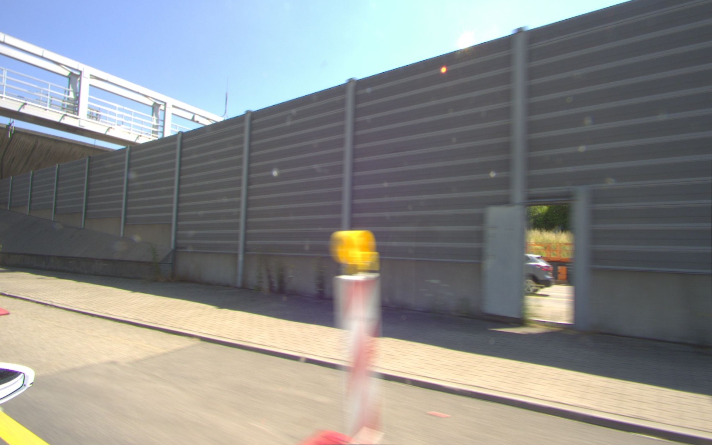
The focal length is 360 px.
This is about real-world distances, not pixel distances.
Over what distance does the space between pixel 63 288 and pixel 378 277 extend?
31.5ft

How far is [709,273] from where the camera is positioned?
5288mm

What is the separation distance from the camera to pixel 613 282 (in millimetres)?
5871

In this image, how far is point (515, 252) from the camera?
6604 mm

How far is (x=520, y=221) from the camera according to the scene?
662 centimetres

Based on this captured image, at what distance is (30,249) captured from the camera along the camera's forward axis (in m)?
18.0

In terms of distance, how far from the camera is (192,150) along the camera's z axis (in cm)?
1340

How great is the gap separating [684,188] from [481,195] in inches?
119

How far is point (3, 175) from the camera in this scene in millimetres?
29591

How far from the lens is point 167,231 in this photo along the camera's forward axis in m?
13.8

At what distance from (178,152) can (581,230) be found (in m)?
13.3

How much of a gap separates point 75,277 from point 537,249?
34150mm

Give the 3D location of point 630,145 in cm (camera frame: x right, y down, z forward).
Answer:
(446, -131, 591)

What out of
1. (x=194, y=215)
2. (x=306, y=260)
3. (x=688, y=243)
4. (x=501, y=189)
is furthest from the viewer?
(x=194, y=215)

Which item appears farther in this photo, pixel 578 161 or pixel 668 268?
pixel 578 161

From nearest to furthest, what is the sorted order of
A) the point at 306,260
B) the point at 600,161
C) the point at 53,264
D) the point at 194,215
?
the point at 600,161 < the point at 306,260 < the point at 194,215 < the point at 53,264

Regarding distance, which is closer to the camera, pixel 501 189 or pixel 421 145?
pixel 501 189

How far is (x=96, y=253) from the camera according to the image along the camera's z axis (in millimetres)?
15318

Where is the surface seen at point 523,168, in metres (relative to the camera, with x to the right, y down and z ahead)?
(3.09, -1.08, 6.75)

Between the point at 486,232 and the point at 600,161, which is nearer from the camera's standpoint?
the point at 600,161

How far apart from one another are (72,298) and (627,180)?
12070 mm

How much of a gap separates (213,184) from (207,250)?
221 centimetres

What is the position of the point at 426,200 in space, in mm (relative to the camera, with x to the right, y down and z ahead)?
(1519, -595, 7879)
